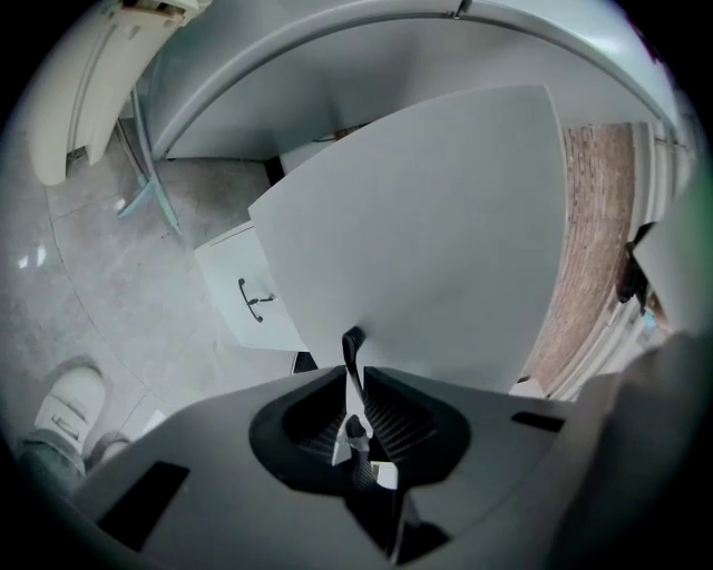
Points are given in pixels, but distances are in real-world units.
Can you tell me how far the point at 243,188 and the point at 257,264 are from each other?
1.533 ft

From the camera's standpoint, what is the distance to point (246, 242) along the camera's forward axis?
299 mm

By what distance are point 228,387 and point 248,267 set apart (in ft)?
1.283

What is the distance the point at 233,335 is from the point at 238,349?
0.164 feet

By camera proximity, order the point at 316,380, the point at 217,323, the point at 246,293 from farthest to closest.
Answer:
1. the point at 217,323
2. the point at 246,293
3. the point at 316,380

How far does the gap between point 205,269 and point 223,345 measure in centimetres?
22.8

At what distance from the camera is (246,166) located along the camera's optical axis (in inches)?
21.18

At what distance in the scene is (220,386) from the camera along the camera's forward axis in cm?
36.5

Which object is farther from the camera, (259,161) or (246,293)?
(259,161)

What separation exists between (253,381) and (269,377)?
0.079 m

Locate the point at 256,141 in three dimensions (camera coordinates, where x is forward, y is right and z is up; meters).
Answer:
(0.419, -0.340, 0.489)

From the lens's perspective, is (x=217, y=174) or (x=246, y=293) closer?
(x=246, y=293)

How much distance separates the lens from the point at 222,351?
1.324ft

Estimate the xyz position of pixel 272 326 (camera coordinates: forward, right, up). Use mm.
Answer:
(382, -207, -102)

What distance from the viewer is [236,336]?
451 millimetres

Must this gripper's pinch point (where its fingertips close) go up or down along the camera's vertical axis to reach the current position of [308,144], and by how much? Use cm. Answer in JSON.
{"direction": "up", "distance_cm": 67.5}

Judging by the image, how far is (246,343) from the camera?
1.480ft

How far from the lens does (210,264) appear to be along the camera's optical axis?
0.350m

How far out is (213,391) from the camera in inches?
13.39

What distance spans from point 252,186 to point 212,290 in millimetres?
471

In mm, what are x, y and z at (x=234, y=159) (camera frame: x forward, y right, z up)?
(469, -466, 480)

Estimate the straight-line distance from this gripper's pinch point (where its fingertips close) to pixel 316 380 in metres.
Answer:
0.038

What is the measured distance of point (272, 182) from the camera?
68.6cm

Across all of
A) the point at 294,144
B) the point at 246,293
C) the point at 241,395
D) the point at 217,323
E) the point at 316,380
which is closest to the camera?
the point at 241,395

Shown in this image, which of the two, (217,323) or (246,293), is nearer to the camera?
(246,293)

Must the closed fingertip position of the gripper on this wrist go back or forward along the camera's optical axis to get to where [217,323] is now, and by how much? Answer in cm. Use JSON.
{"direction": "forward", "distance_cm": 29.7}

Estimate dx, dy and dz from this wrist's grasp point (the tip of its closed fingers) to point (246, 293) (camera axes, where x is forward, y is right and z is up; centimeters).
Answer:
(24.4, -26.5, 3.4)
